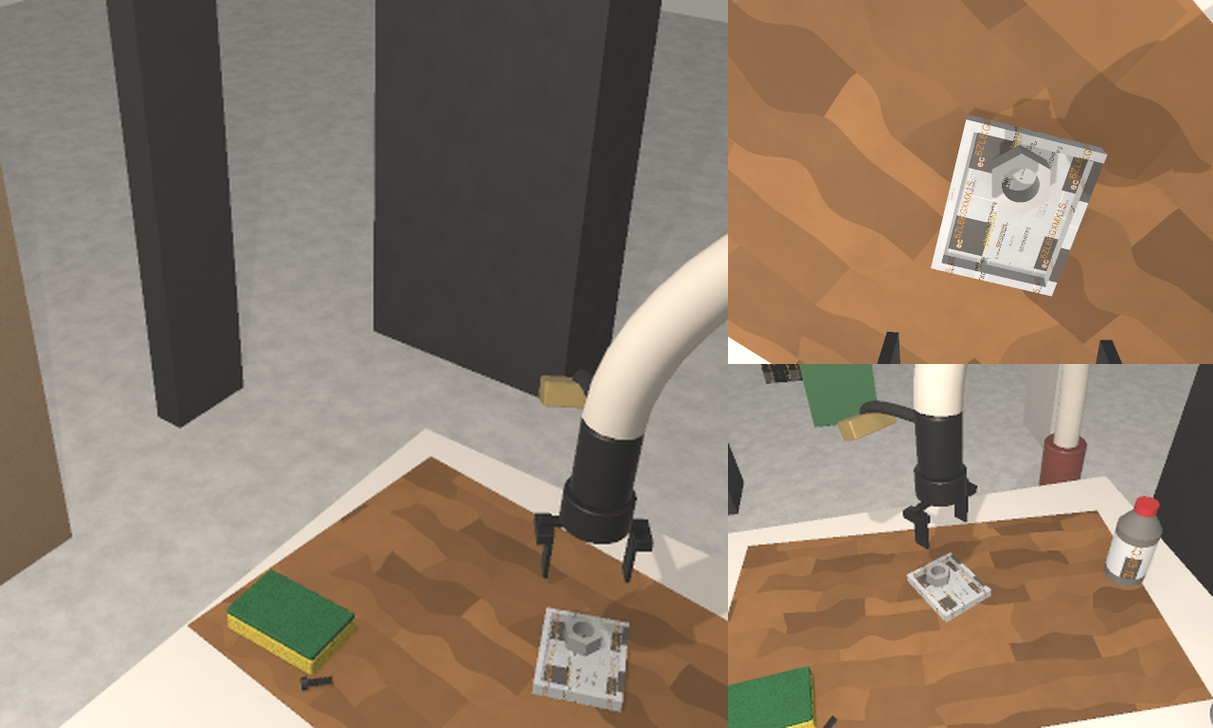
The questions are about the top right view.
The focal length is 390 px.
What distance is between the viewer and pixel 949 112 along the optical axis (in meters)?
0.22

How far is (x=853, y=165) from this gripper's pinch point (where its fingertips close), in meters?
0.15

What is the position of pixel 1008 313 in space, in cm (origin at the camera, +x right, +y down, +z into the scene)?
(2.6, 9.2, 27.4)

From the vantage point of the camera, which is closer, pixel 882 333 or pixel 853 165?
pixel 853 165

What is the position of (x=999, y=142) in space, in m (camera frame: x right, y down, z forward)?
(0.017, -0.023, 0.225)

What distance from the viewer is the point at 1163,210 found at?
23.8cm

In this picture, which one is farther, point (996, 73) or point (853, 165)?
point (853, 165)

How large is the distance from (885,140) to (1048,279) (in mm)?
133

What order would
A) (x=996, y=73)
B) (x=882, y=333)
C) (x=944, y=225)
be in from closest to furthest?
(x=996, y=73)
(x=944, y=225)
(x=882, y=333)

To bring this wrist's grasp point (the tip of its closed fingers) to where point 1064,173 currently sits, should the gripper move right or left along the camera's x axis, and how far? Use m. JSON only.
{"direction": "right", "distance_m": 0.046}

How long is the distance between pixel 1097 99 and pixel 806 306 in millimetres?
242

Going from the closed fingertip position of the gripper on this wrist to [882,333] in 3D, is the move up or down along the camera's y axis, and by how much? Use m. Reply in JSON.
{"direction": "down", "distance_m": 0.050}

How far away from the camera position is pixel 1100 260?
0.834ft

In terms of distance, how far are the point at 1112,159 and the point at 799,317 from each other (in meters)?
0.24

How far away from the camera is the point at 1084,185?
0.22 meters

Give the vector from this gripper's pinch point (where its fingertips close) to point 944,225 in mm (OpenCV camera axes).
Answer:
(-25, -35, 100)

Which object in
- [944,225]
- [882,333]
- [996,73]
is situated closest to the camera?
[996,73]

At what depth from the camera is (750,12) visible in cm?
20.8

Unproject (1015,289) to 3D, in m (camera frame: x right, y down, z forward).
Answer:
(0.031, 0.074, 0.266)

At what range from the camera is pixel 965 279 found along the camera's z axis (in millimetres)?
265

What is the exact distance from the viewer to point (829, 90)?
8.73 inches

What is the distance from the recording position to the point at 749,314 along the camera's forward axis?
11.30 inches

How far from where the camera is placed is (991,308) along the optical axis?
0.27 meters

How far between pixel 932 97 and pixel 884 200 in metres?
0.07

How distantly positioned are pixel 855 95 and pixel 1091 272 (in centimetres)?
18.6

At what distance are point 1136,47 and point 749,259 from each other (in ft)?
0.91
